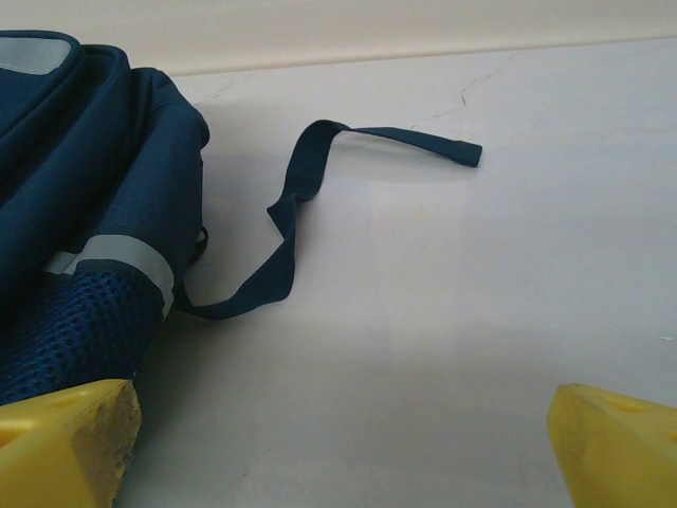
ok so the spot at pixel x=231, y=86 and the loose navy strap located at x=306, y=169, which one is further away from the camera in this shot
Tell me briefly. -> Farther: the spot at pixel x=231, y=86
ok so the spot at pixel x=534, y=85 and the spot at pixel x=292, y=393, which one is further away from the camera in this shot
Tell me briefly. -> Farther: the spot at pixel x=534, y=85
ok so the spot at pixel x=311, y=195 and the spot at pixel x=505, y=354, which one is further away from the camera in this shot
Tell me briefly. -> Farther: the spot at pixel x=311, y=195
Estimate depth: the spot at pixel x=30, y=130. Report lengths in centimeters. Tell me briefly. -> Approximately 17.1 cm.
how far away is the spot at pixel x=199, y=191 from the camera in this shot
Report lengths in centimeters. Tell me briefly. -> About 18.7 cm from the camera.
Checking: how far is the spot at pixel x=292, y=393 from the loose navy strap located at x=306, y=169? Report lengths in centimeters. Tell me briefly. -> I get 14.9 cm.
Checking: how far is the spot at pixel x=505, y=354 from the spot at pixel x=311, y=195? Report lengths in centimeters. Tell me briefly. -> Roughly 14.6 cm.
